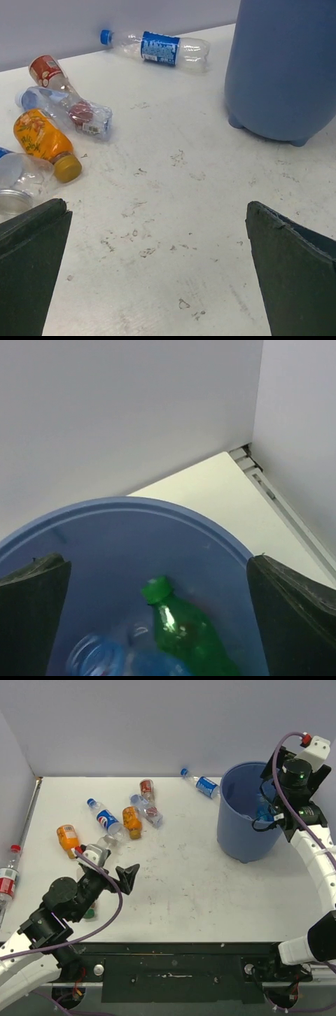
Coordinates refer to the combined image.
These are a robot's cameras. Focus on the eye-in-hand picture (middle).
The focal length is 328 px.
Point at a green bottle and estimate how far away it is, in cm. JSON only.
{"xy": [190, 640], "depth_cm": 29.4}
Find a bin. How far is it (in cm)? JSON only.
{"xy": [103, 543], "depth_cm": 28.8}
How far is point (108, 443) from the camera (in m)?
0.510
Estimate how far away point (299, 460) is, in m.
0.516
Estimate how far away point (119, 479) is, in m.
0.581
